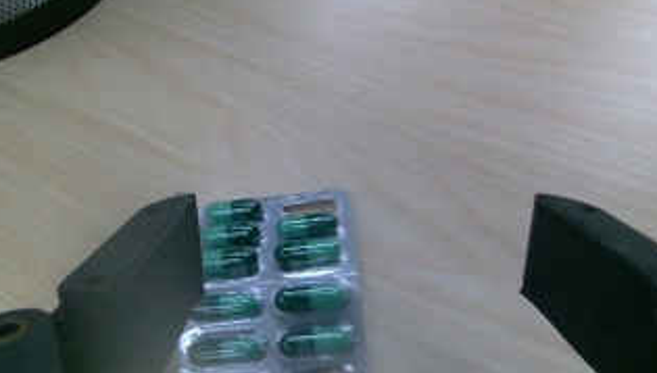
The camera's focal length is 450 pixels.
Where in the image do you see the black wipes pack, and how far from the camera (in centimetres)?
I can't answer that: there isn't a black wipes pack in the photo.
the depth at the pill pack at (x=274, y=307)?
14.0 centimeters.
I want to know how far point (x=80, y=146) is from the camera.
20.3 centimeters.
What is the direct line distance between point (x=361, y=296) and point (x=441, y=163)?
6.6 centimeters.
